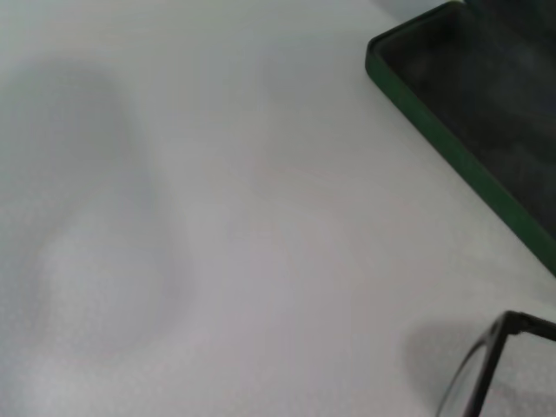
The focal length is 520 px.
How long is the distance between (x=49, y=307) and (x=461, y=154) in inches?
7.39

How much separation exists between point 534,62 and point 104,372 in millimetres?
235

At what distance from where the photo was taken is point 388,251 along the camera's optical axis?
0.23 meters

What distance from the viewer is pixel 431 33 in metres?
0.26

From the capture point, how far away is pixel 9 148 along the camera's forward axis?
0.25m

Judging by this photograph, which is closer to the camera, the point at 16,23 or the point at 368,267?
the point at 368,267

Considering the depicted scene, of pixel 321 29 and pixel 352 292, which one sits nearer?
pixel 352 292

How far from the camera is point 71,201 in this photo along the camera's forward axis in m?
0.24

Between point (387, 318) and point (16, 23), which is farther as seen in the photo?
point (16, 23)

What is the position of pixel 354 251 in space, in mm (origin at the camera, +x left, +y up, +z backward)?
(-30, -18, -226)

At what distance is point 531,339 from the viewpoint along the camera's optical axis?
20.8 cm

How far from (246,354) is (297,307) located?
28 millimetres

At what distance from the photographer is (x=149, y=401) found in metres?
0.20

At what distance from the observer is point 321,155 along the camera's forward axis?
0.817 ft

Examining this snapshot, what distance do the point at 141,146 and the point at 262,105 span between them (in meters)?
0.06

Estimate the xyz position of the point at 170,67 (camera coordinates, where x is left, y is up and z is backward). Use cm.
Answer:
(5.9, 7.4, -27.4)

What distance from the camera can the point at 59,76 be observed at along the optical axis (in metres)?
0.27

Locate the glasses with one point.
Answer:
(500, 365)
